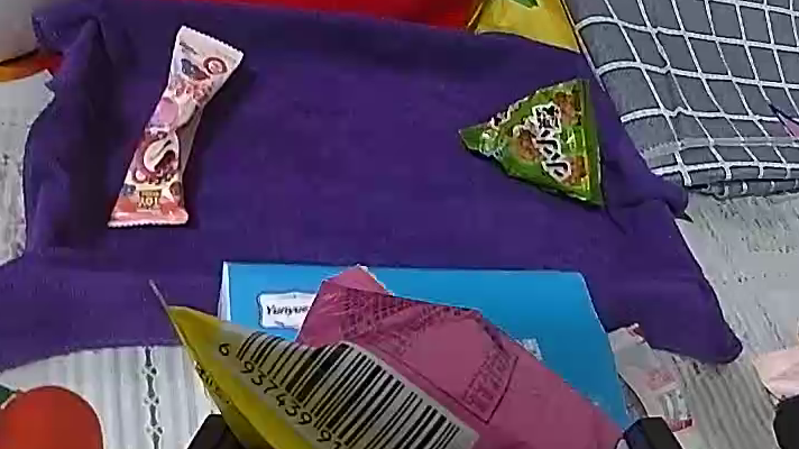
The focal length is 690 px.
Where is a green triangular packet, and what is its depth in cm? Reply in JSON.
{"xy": [543, 139], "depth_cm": 38.9}
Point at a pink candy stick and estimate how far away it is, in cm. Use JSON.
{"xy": [173, 128], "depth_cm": 31.8}
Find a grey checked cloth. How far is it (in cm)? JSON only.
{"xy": [706, 55], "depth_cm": 52.2}
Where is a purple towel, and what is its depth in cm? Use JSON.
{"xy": [358, 145], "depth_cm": 38.8}
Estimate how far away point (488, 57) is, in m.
0.452
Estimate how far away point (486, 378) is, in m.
0.109
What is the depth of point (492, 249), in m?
0.368
